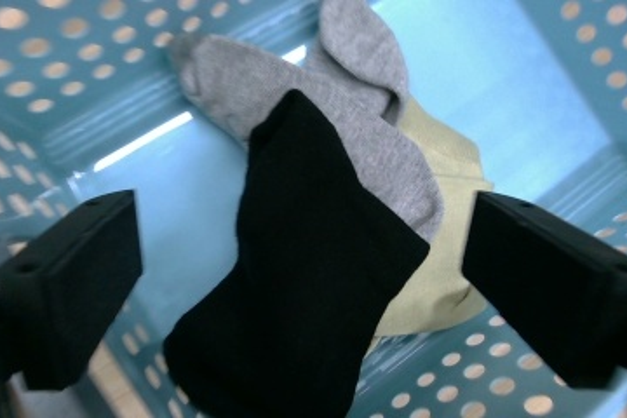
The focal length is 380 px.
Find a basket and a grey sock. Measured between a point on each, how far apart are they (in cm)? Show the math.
Basket: at (54, 122), depth: about 17.1 cm
Grey sock: at (354, 56), depth: about 18.1 cm
Offset across the image: about 14.2 cm
Depth offset = 18.1 - 17.1 = 1.0 cm
Total distance = sqrt(offset across the image^2 + depth offset^2) = sqrt(14.2^2 + 1.0^2) = 14.2 cm
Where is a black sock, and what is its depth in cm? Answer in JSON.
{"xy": [267, 345], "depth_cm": 15.2}
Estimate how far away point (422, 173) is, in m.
0.169
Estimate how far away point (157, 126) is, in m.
0.185
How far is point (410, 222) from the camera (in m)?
0.168
